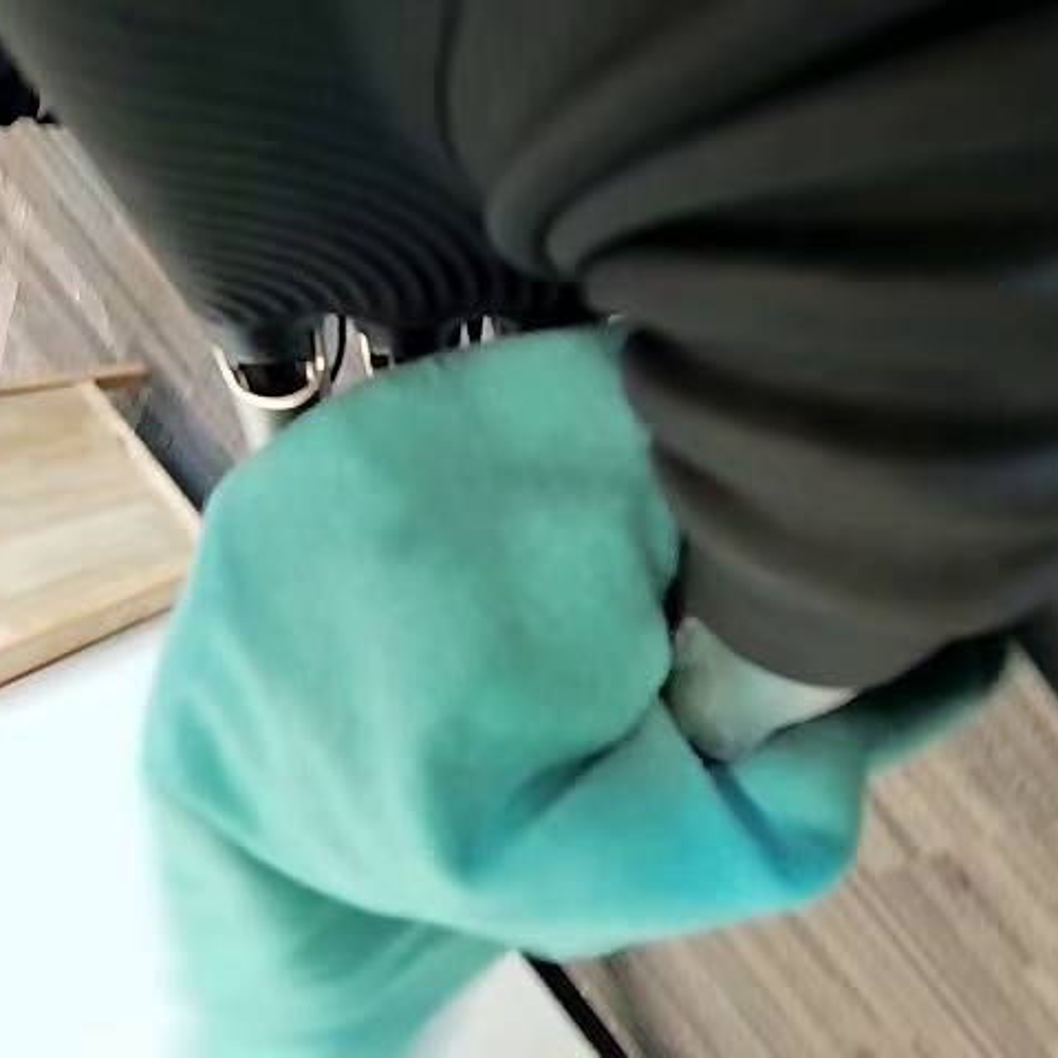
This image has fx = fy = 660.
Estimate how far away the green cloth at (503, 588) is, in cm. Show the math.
True size: about 8.4 cm
Edges: (420, 364), (636, 942)
Size in the image = sqrt((636 - 420)^2 + (942 - 364)^2) = 617 px
Distance = focal length * true size / size in the image = 660 * 8.4 / 617 = 9.0 cm
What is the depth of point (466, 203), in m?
0.072
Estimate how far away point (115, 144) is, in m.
0.067
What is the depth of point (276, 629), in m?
0.089
